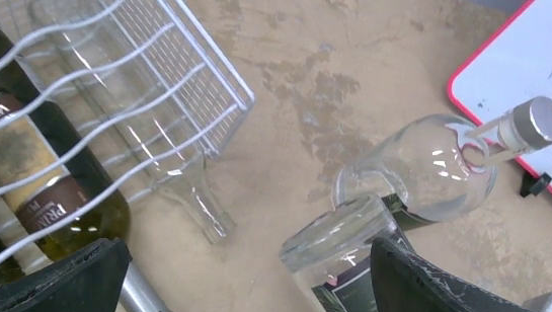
**Question:** If I'm looking through this camera, how far away is the surface at (x=507, y=148)? (Unit: cm) A rough figure will do. Use a full sentence.
**Answer:** The surface at (x=507, y=148) is at a depth of 31 cm.

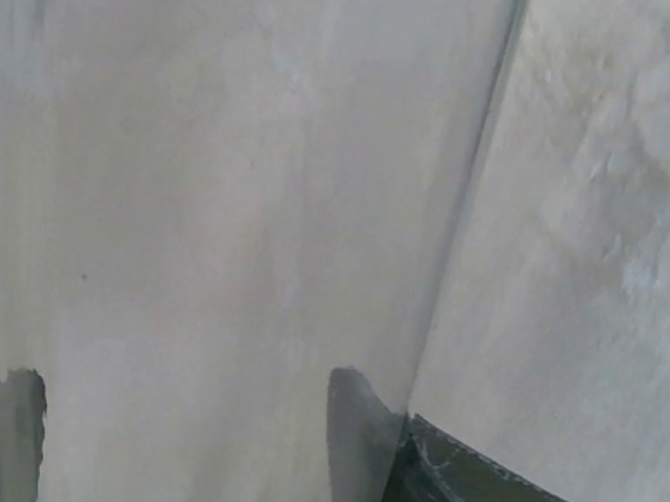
**Question:** If I'm looking through this camera, how far away is the surface at (x=494, y=482)? (Unit: cm) A rough figure will do. Use a full sentence.
**Answer:** The surface at (x=494, y=482) is at a depth of 9 cm.

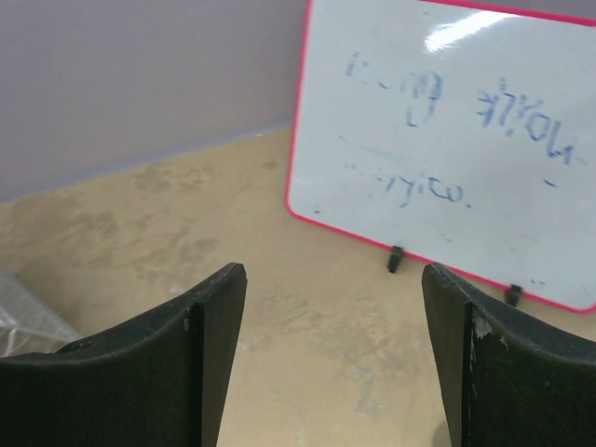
**Question:** If I'm looking through this camera, how far away is the surface at (x=250, y=23)? (Unit: cm) A rough figure will do. Use a full sentence.
**Answer:** The surface at (x=250, y=23) is at a depth of 54 cm.

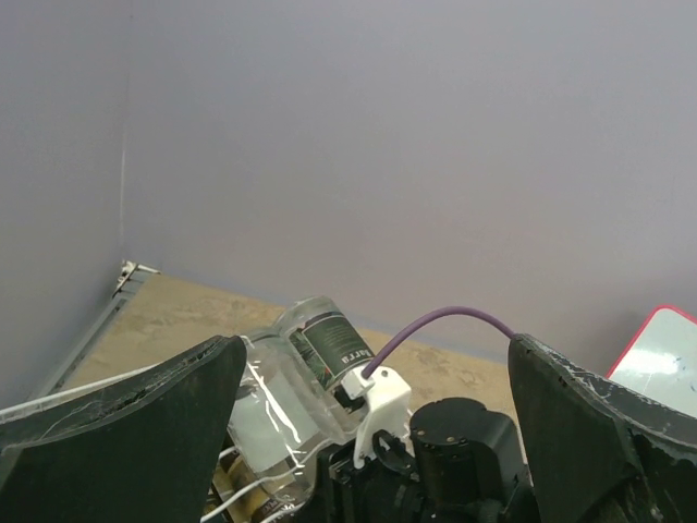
**Question:** If I'm looking through this camera, how far away is the surface at (x=482, y=48)? (Unit: cm) A rough figure will do. Use a full sentence.
**Answer:** The surface at (x=482, y=48) is at a depth of 58 cm.

